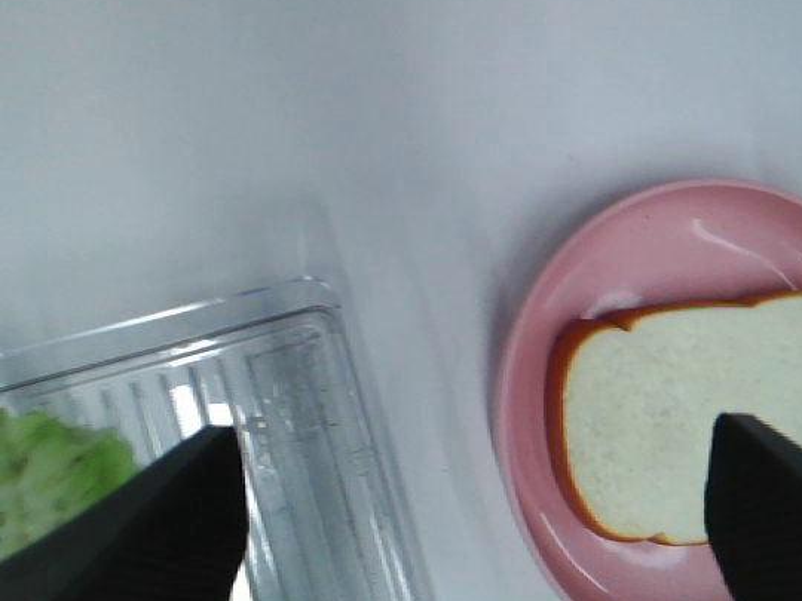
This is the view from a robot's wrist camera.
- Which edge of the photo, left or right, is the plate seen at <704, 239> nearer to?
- Right.
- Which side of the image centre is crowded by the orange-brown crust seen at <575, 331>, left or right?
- Right.
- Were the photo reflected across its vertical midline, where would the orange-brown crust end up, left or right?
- Left.
